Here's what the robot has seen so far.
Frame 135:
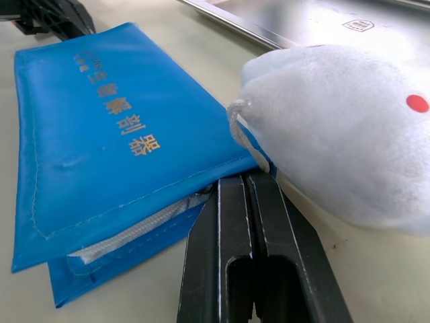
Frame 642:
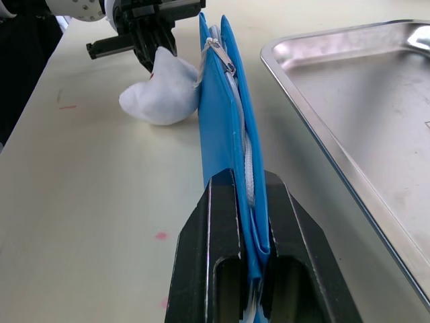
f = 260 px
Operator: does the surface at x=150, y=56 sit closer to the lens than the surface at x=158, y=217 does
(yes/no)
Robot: No.
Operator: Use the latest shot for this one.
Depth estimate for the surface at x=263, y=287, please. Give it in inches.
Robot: 2.4 inches.
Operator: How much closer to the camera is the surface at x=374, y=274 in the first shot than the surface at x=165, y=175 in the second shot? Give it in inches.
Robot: 3.9 inches.
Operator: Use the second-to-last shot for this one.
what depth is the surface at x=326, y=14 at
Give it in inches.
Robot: 9.3 inches.
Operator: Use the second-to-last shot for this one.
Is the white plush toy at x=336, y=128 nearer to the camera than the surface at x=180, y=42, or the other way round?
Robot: The white plush toy at x=336, y=128.
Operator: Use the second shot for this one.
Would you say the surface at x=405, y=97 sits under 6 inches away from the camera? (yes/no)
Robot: No.
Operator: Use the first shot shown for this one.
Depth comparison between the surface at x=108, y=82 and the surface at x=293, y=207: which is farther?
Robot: The surface at x=108, y=82.
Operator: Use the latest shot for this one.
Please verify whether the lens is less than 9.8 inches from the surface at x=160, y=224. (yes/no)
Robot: Yes.
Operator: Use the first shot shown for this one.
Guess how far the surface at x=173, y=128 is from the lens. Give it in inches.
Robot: 4.4 inches.
